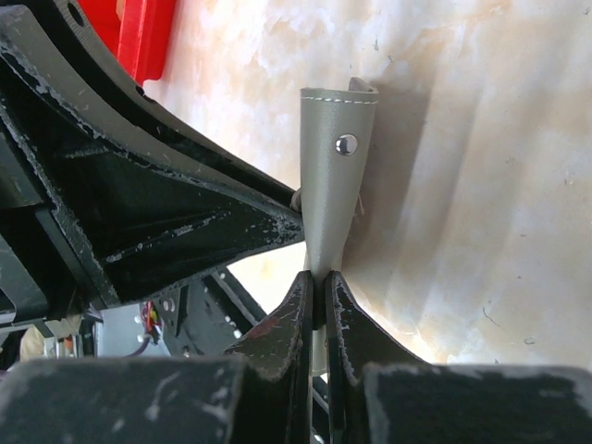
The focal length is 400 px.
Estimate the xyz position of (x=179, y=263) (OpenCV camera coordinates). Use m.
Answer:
(-0.046, 0.016, 0.164)

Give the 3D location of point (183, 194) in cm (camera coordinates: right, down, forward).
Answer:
(-4.0, -1.0, 14.7)

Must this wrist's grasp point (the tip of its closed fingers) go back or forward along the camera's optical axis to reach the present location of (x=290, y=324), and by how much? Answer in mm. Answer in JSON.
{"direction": "back", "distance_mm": 55}

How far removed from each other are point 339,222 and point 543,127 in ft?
0.239

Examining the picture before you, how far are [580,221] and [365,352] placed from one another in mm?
87

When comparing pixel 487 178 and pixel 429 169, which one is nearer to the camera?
pixel 487 178

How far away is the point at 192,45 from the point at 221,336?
0.816 feet

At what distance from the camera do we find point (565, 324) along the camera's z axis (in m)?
0.119

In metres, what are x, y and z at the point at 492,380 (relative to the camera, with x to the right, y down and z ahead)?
(0.016, 0.013, 0.031)

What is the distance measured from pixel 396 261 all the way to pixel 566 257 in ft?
0.235

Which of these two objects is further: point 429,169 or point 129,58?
point 129,58

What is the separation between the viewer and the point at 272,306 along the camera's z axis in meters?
0.271

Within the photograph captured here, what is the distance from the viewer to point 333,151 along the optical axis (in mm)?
123

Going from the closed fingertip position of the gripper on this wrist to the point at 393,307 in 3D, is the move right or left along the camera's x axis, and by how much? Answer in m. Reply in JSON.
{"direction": "right", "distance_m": 0.035}

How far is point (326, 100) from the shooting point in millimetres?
119

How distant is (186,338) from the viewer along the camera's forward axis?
39.6cm

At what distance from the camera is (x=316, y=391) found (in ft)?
0.352

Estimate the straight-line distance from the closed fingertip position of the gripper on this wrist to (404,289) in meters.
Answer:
0.047

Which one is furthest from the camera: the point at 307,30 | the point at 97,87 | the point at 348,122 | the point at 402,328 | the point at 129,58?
the point at 129,58

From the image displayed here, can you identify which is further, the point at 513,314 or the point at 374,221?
the point at 374,221

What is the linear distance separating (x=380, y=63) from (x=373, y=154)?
4.1 cm

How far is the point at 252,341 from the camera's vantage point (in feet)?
0.275

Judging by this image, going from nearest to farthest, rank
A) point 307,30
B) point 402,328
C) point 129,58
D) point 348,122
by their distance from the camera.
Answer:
point 348,122, point 402,328, point 307,30, point 129,58

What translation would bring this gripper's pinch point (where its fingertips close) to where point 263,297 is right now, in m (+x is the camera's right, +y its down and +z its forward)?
(-0.032, 0.031, 0.131)

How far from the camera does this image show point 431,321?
163 millimetres

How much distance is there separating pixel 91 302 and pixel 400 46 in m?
0.159

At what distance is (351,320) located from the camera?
9.5 cm
